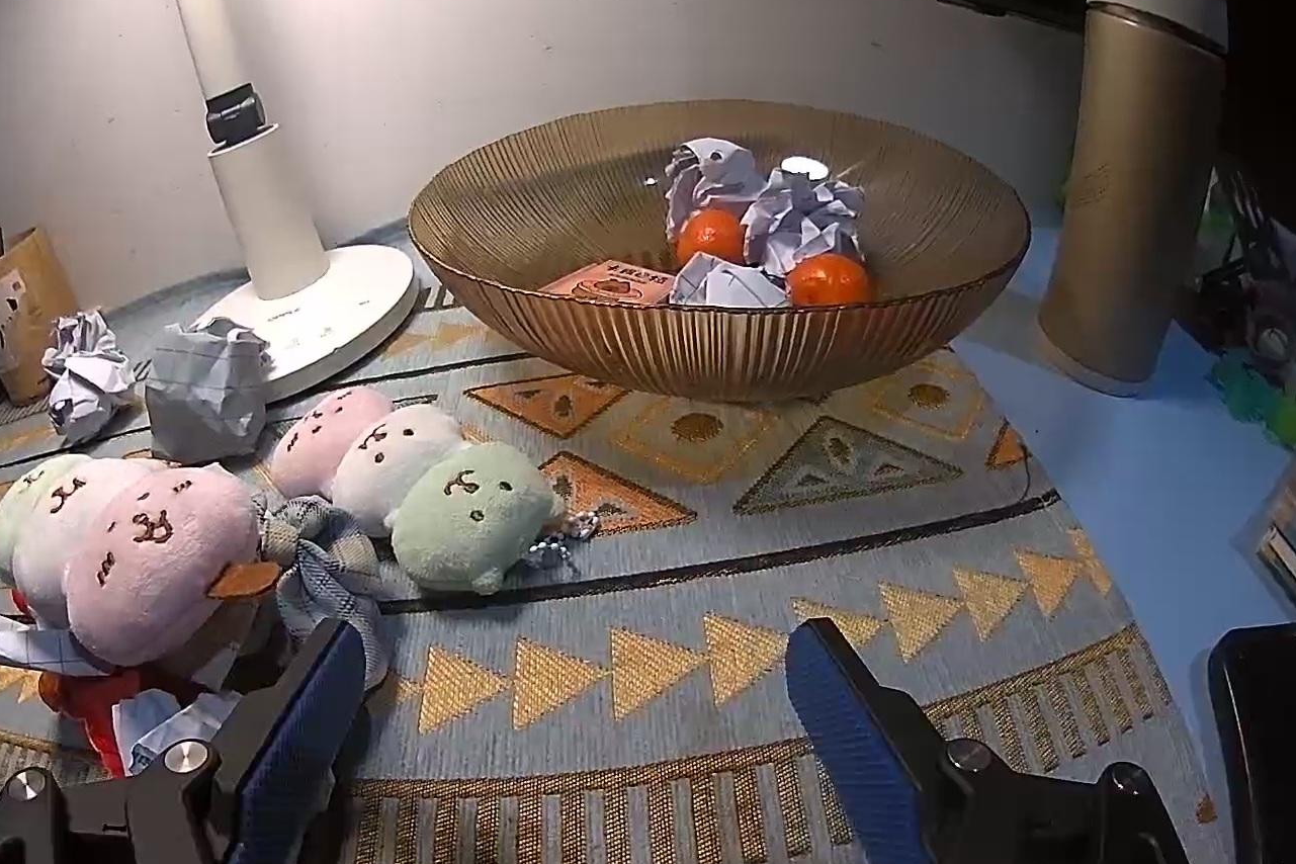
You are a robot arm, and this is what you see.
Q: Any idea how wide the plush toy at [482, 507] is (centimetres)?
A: 5.0 centimetres, roughly.
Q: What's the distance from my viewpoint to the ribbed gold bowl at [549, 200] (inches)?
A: 13.1 inches, roughly.
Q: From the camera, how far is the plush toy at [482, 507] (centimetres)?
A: Around 17.7 centimetres.
